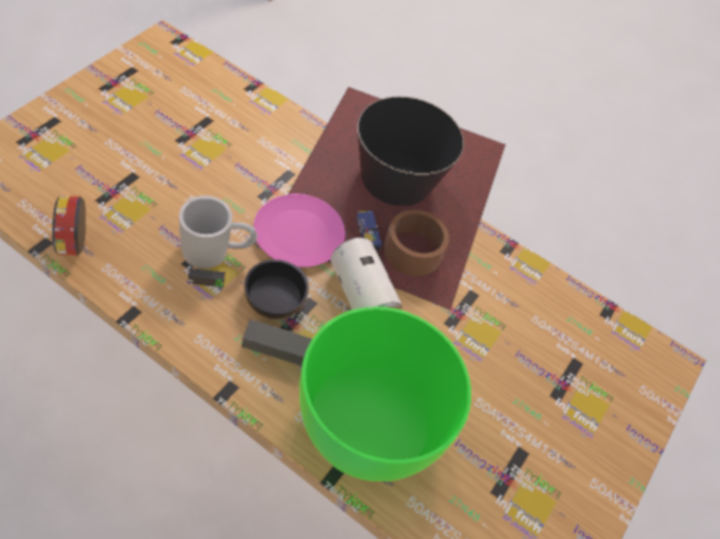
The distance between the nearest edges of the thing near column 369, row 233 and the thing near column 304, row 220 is 27 mm.
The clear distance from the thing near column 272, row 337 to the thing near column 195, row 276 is 75 mm.
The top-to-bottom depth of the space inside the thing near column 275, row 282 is 26 mm.
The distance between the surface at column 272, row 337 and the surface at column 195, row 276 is 146 mm.
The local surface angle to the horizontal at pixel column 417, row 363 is 74°.
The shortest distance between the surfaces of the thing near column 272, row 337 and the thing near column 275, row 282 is 16 mm.
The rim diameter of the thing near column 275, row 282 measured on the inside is 85 mm.
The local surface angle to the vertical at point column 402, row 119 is 13°.
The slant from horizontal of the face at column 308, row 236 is 0°.
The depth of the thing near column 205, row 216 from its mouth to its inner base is 78 mm.
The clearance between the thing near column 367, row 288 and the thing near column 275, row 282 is 45 mm.
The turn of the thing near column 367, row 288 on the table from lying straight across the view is 68°.
